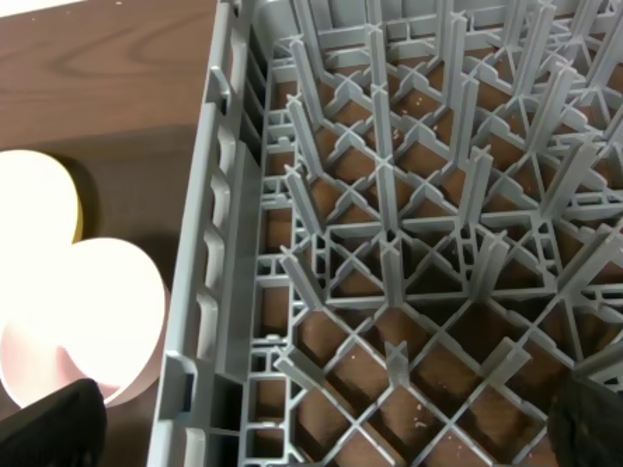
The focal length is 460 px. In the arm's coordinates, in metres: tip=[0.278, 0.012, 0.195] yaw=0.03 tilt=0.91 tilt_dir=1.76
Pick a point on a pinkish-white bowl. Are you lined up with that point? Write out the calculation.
Pinkish-white bowl: at (86, 324)
Where the gripper would land if lowered straight down: (385, 457)
Gap right in the picture ≈ -0.212 m
Gap up in the picture ≈ 0.088 m
Picture right, in the arm's axes = (cos(yaw), sin(yaw)) = (cos(0.03), sin(0.03)) = (1.000, 0.030)
Picture up, in the arm's axes = (-sin(yaw), cos(yaw)) = (-0.030, 1.000)
Move = gap right × picture right + gap up × picture up = -0.212 × (1.000, 0.030) + 0.088 × (-0.030, 1.000) = (-0.215, 0.082) m
Target = tip + move = (0.278, 0.012) + (-0.215, 0.082) = (0.063, 0.094) m
Distance to move = √((-0.215)² + 0.082²) = 0.230 m
Lined up (within 0.02 m)? 0.230 ≥ 0.02, so no
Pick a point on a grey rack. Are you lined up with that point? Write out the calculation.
Grey rack: at (531, 205)
Where the gripper would land if lowered straight down: (385, 457)
Gap right in the picture ≈ 0.109 m
Gap up in the picture ≈ 0.158 m
Picture right, in the arm's axes = (cos(yaw), sin(yaw)) = (cos(0.03), sin(0.03)) = (1.000, 0.030)
Picture up, in the arm's axes = (-sin(yaw), cos(yaw)) = (-0.030, 1.000)
Move = gap right × picture right + gap up × picture up = 0.109 × (1.000, 0.030) + 0.158 × (-0.030, 1.000) = (0.104, 0.161) m
Target = tip + move = (0.278, 0.012) + (0.104, 0.161) = (0.382, 0.173) m
Distance to move = √(0.104² + 0.161²) = 0.192 m
Lined up (within 0.02 m)? 0.192 ≥ 0.02, so no
